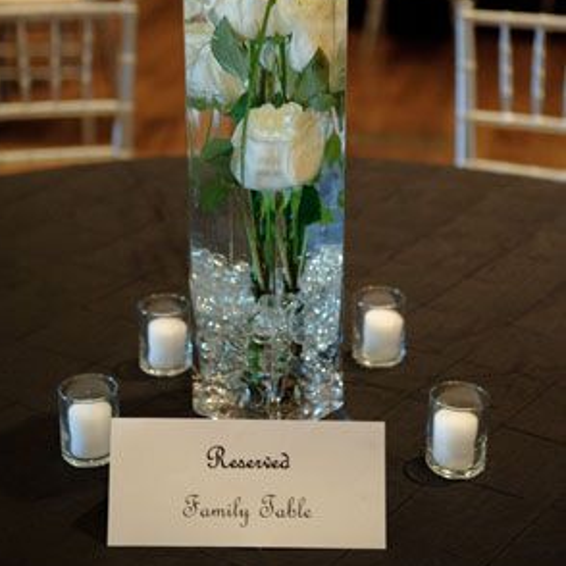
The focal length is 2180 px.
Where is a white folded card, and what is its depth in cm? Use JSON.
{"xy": [247, 484], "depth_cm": 169.1}
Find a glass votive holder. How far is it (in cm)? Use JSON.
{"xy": [457, 430], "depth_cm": 174.8}
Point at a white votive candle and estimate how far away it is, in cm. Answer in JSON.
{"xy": [455, 439], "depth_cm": 174.8}
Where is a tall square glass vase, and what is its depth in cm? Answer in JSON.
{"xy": [264, 131], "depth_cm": 169.3}
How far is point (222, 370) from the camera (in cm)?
182.2
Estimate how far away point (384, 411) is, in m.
1.85
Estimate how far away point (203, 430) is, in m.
1.71
